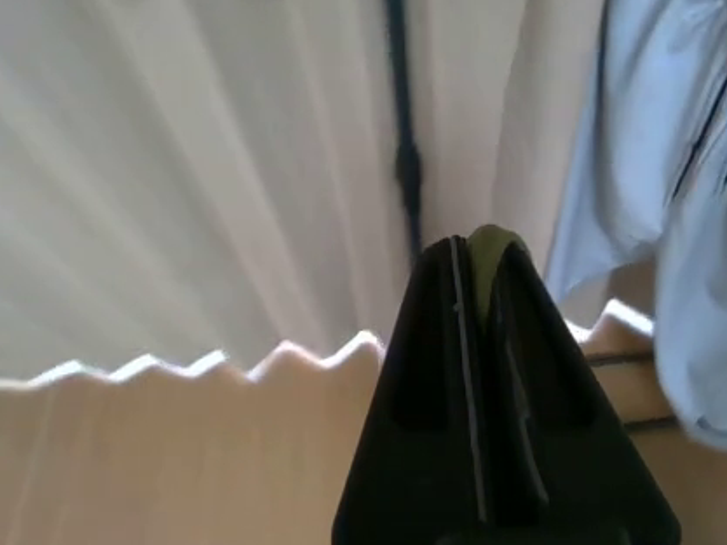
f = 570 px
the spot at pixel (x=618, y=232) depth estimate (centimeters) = 87
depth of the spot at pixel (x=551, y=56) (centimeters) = 67
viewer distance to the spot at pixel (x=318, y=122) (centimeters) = 87
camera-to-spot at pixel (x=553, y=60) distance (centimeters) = 67
